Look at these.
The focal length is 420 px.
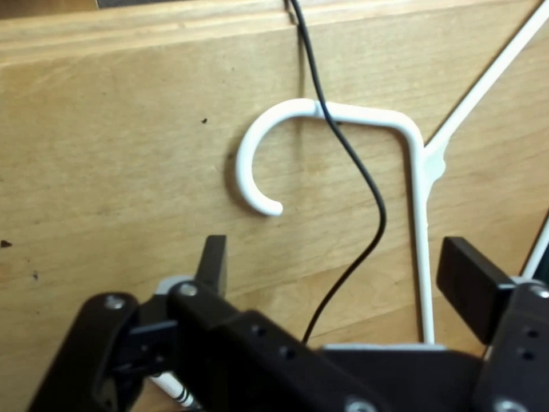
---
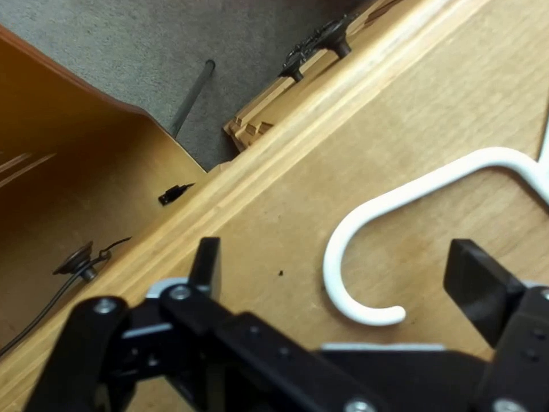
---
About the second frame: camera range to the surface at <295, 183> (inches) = 7.1
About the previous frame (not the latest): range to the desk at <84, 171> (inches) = 7.0
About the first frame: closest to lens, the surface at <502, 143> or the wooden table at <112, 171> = wooden table at <112, 171>
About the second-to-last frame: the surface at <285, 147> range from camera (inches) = 8.2
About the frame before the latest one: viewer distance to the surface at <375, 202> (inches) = 9.5
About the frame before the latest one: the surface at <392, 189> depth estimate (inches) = 9.5
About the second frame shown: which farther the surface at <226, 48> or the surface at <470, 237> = surface at <226, 48>
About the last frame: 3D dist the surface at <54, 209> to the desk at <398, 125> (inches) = 17.8
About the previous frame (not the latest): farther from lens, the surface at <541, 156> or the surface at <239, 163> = surface at <541, 156>
